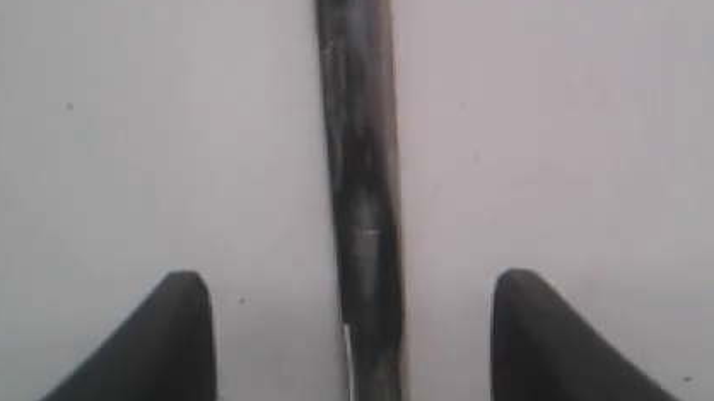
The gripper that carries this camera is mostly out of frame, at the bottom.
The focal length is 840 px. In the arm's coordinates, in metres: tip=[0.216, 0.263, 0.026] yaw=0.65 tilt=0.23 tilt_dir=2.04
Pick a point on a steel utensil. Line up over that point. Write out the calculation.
Steel utensil: at (356, 96)
Going straight down, the gripper lands at: (333, 329)
Error right in the image ≈ 0.002 m
Error up in the image ≈ 0.040 m
Image right, in the arm's axes = (cos(yaw), sin(yaw)) = (cos(0.65), sin(0.65)) = (0.796, 0.605)
Image up, in the arm's axes = (-sin(yaw), cos(yaw)) = (-0.605, 0.796)
Move = error right · image right + error up · image up = 0.002 · (0.796, 0.605) + 0.040 · (-0.605, 0.796) = (-0.023, 0.033) m
New position = tip + move = (0.216, 0.263) + (-0.023, 0.033) = (0.193, 0.296) m
Length of the move = √((-0.023)² + 0.033²) = 0.040 m
Already lined up (within 0.02 m)? 0.040 ≥ 0.02, so no
